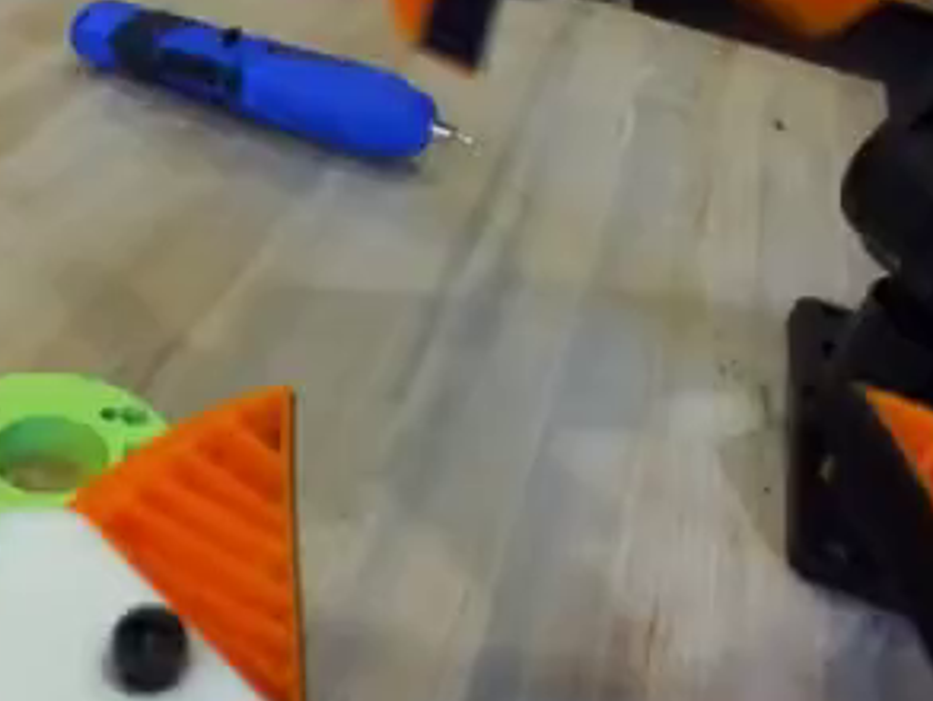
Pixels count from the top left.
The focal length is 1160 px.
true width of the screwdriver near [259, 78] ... 5 centimeters
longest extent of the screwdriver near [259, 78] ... 21 centimeters
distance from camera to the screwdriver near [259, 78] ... 61 centimeters
